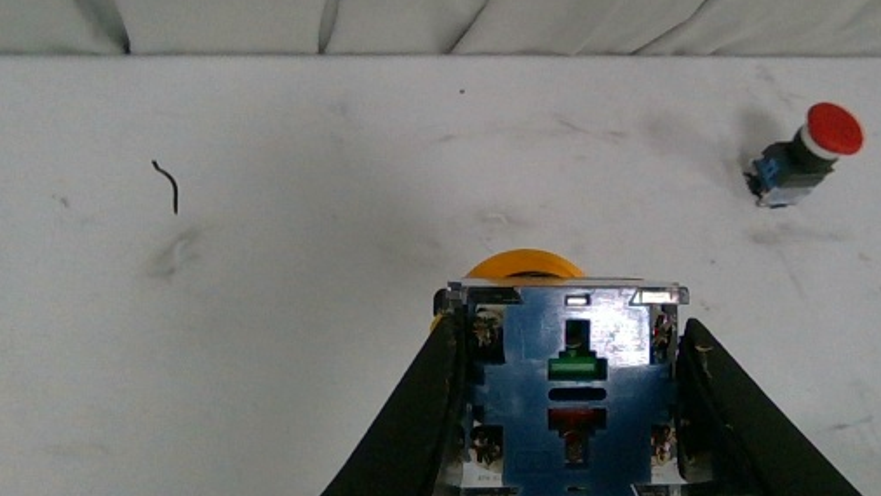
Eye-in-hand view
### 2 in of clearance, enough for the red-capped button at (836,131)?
yes

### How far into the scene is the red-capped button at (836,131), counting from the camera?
around 41.9 cm

